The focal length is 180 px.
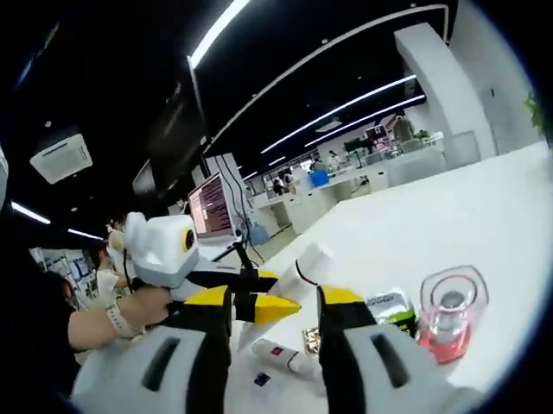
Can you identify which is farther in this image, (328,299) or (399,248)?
(399,248)

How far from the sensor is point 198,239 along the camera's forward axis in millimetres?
802

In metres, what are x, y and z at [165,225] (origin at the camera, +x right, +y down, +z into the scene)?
(-0.107, 0.019, 0.156)

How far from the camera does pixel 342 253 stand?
1.586 feet

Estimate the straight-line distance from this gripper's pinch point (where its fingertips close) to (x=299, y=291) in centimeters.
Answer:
5.4

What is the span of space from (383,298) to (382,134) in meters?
4.965

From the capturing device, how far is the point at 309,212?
2956mm

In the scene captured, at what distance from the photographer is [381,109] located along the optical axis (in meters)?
4.129

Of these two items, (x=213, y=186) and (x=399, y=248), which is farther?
(x=213, y=186)

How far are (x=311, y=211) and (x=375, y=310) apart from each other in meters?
2.742

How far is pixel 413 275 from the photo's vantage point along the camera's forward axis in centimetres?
24.6

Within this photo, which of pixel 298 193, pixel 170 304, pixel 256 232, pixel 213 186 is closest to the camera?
pixel 170 304

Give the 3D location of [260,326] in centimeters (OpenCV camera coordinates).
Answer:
(-1.6, 13.8, 17.6)

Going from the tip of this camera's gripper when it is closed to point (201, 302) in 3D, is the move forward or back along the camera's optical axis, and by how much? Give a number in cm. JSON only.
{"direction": "back", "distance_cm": 4.9}

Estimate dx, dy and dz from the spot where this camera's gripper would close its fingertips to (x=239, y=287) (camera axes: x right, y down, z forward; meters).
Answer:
(-0.055, 0.047, 0.083)

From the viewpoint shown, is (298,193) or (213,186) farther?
(298,193)

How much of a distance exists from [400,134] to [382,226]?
362.6cm

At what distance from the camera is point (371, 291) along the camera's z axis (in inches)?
10.82

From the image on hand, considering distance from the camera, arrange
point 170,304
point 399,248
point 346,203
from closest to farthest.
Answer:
point 170,304, point 399,248, point 346,203

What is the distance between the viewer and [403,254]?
0.327 metres

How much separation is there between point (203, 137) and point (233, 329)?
471 mm

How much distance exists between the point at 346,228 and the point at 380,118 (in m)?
5.322

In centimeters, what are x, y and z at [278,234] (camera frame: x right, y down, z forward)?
(9.0, 59.2, 386.2)

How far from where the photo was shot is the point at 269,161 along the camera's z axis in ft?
17.375

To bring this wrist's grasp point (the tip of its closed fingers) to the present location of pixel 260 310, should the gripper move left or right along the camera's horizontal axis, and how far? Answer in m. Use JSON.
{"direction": "left", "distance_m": 0.025}

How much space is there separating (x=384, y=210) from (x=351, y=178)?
1916mm

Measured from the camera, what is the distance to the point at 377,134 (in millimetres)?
4043
